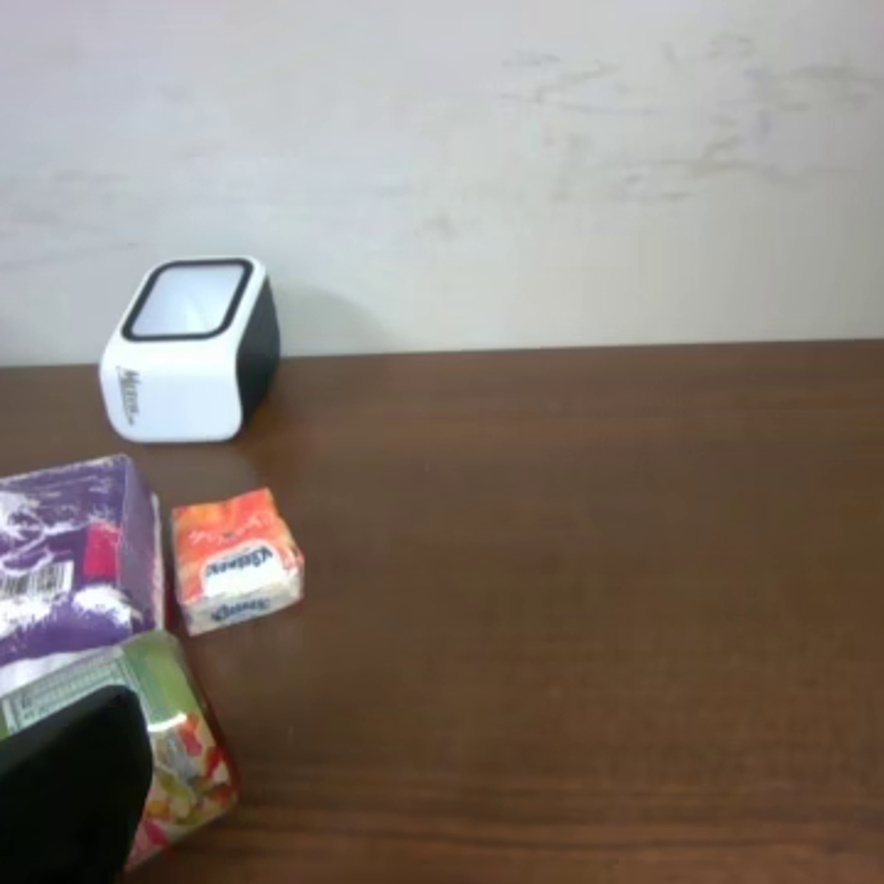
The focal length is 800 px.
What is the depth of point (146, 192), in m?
0.584
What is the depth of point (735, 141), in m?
0.555
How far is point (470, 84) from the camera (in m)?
0.545
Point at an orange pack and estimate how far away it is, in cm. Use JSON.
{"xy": [236, 553], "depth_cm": 36.9}
